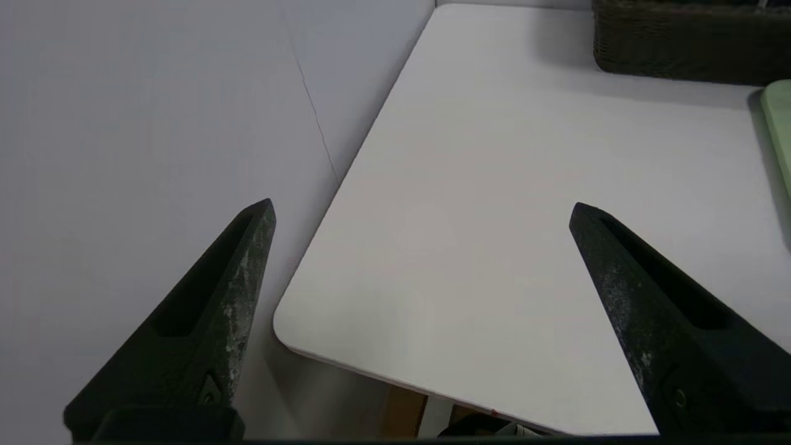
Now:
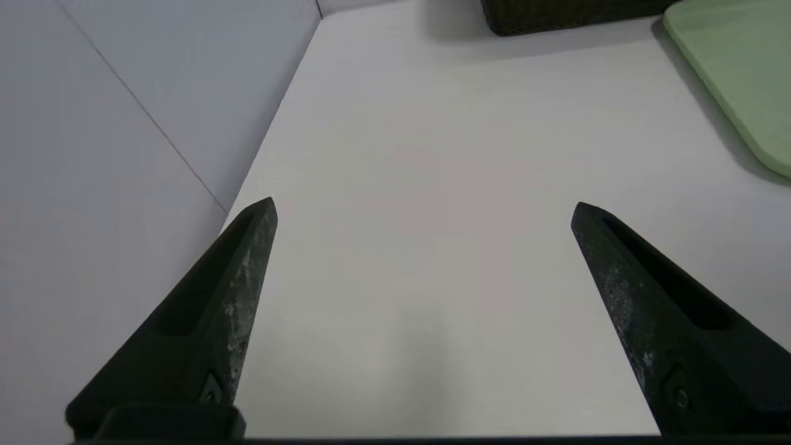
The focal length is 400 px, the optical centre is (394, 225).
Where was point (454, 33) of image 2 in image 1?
[560, 56]
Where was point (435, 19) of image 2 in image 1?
[545, 37]
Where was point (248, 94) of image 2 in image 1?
[370, 77]
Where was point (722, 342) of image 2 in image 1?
on the gripper
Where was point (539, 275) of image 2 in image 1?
[593, 298]
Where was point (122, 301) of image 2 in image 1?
hidden
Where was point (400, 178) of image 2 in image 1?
[492, 187]
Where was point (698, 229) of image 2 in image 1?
[734, 294]
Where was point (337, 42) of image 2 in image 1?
[450, 38]
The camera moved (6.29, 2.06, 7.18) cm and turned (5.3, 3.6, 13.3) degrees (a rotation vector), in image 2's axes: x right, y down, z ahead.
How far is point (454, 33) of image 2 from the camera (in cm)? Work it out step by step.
Same point in image 1: (560, 56)
Lens distortion: small
Corrected for the turn = (560, 56) rotated by (-5.3, -3.6, -13.3) degrees = (490, 72)
Disparity in y = 72 - 33 = 39 px
Pixels from centre = 72 - 225 = -153 px
Depth = (focal length * move down - pixels from centre * move ahead) / disparity = (400 * 2.06 - (-153) * 7.18) / 39 = (824 - (-1098.54)) / 39 = 1922.54 / 39 = 49.3 cm
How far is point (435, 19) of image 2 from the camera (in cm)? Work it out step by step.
Same point in image 1: (545, 37)
Lens distortion: small
Corrected for the turn = (545, 37) rotated by (-5.3, -3.6, -13.3) degrees = (472, 58)
Disparity in y = 58 - 19 = 39 px
Pixels from centre = 58 - 225 = -167 px
Depth = (focal length * move down - pixels from centre * move ahead) / disparity = (400 * 2.06 - (-167) * 7.18) / 39 = (824 - (-1199.06)) / 39 = 2023.06 / 39 = 51.9 cm
